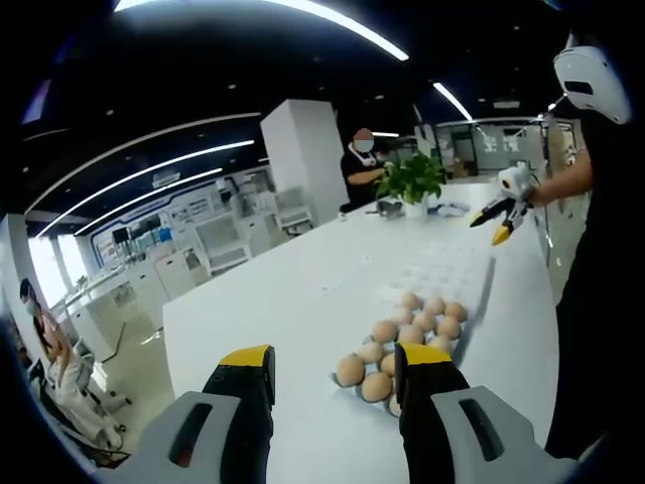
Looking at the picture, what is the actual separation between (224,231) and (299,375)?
71.43 inches

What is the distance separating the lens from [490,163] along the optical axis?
458.7cm

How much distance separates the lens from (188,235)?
2.50 metres

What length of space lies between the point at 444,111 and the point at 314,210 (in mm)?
4915

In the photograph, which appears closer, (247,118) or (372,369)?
(372,369)

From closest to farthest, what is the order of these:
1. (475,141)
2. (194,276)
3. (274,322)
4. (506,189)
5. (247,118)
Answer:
(506,189), (274,322), (194,276), (247,118), (475,141)

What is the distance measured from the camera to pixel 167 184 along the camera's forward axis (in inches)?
190.03

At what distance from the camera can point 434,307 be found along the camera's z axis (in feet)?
1.14

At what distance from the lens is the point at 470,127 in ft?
14.93

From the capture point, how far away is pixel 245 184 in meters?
5.71

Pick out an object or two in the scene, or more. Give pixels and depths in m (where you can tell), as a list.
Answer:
- person [363, 161]
- potted plant [413, 176]: 0.911 m
- white tray [450, 266]: 0.477 m
- eggs [403, 333]: 0.300 m

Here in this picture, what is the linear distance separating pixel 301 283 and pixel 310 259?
190mm

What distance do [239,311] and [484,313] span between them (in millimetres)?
636

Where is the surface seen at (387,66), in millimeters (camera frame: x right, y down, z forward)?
(1037, -3212, 2700)

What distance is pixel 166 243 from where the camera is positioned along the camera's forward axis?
6.583 ft

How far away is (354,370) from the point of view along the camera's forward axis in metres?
0.27

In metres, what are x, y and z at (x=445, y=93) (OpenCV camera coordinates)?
(2.697, -3.538, 3.451)
